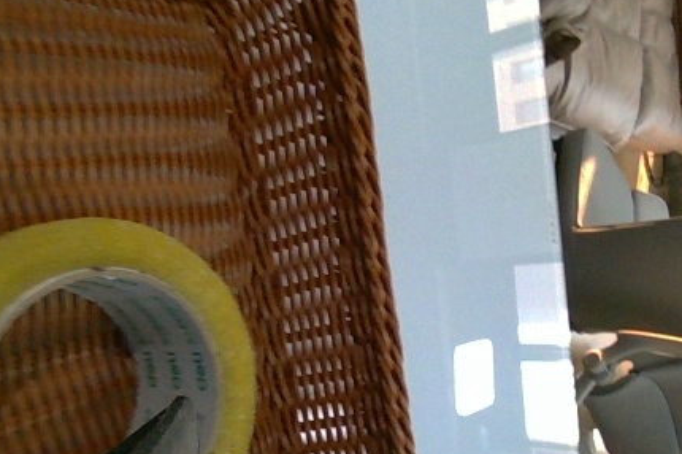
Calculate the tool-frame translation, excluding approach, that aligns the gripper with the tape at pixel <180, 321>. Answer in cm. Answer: left by 7.9, down by 4.6
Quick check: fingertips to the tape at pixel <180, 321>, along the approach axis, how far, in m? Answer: 0.102
